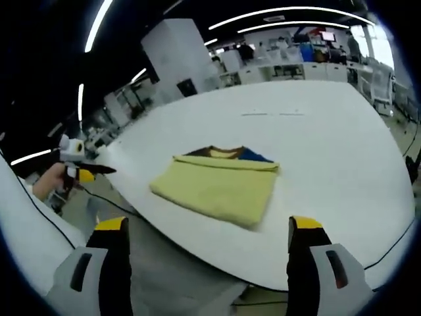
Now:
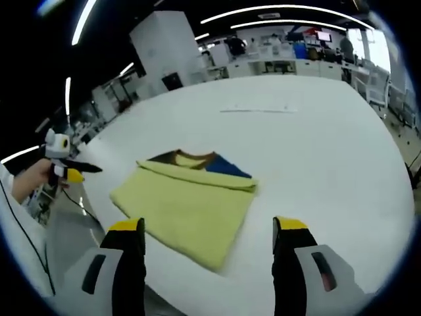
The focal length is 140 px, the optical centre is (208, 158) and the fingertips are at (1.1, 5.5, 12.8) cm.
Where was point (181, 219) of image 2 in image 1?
[223, 195]
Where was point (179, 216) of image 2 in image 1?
[220, 193]
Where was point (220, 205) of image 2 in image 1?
[253, 182]
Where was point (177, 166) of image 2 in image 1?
[212, 157]
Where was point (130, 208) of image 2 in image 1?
[173, 194]
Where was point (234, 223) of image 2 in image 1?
[264, 194]
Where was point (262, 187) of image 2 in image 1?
[283, 170]
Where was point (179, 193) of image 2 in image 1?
[218, 177]
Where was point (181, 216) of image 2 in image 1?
[222, 193]
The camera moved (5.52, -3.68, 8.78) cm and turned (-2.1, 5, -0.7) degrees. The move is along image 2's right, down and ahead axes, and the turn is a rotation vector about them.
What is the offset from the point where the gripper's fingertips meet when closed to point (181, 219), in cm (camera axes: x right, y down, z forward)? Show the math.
Match in image 1: (223, 195)
Lens distortion: too large to triangulate
Estimated depth ≈ 23.4 cm
Right of the camera ≈ -4.8 cm
Down from the camera ≈ 11.1 cm
From the fingertips = (right, down, depth) - fingertips = (-4.8, 11.1, 23.4) - (1.1, 5.5, 12.8) = (-5.9, 5.6, 10.6) cm
Would closing now pinch that exact spot? no
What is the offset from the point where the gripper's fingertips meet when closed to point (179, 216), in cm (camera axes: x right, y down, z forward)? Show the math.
Match in image 1: (220, 193)
Lens distortion: too large to triangulate
Estimated depth ≈ 24.2 cm
Right of the camera ≈ -5.4 cm
Down from the camera ≈ 10.8 cm
From the fingertips = (right, down, depth) - fingertips = (-5.4, 10.8, 24.2) - (1.1, 5.5, 12.8) = (-6.5, 5.3, 11.4) cm
Would closing now pinch that exact spot? no
